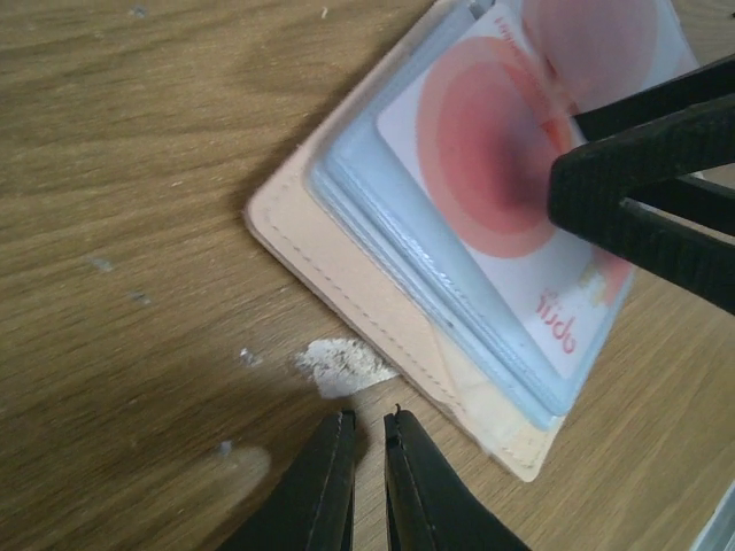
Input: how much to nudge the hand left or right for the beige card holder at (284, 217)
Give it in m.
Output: 0.017 to the left
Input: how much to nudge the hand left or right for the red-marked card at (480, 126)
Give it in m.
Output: 0.027 to the right
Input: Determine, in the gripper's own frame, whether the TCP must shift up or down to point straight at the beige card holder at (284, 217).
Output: up
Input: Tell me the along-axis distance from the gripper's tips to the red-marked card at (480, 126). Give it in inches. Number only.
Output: 1.6
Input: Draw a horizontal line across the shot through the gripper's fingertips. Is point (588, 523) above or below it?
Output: below
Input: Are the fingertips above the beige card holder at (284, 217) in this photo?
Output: no
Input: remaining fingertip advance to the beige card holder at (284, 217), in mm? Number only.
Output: 15
